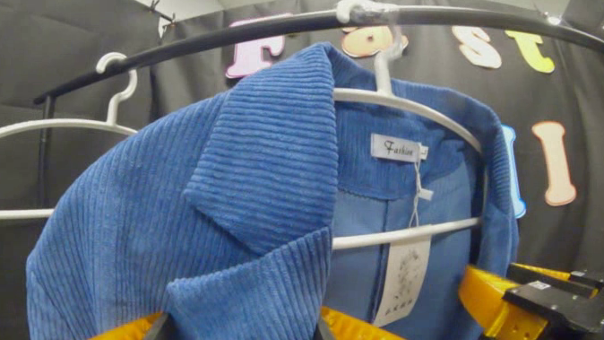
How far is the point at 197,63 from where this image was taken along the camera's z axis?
0.99m

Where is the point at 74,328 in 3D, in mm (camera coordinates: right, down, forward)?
(-101, 90, 84)

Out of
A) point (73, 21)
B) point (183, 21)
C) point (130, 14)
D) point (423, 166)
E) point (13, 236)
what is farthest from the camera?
point (183, 21)

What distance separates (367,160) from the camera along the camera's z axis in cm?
18.0

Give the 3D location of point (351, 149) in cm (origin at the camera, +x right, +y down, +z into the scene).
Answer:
(3.1, -1.4, 17.5)

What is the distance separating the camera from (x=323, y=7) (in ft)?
3.13

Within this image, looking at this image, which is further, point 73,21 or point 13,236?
point 73,21

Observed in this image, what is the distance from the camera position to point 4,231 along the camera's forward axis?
1.484 feet

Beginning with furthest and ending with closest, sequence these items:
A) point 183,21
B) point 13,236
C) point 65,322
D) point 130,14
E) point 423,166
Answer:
point 183,21, point 130,14, point 13,236, point 423,166, point 65,322

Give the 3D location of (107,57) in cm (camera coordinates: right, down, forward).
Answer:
(-20.2, -14.2, 23.5)

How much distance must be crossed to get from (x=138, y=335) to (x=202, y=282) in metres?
0.04

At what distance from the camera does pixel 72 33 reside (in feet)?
2.17

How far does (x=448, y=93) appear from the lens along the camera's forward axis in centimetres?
20.4

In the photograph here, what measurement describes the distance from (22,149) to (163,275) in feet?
2.82

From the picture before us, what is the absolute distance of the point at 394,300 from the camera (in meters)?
0.20

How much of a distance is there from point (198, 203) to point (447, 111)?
0.658 feet

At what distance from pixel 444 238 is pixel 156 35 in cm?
137.6

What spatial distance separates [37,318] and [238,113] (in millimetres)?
154

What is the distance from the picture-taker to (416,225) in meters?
0.20

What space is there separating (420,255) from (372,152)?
102mm

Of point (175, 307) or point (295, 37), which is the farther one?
point (295, 37)

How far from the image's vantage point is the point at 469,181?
0.22m

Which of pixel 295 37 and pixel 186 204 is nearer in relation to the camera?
pixel 186 204
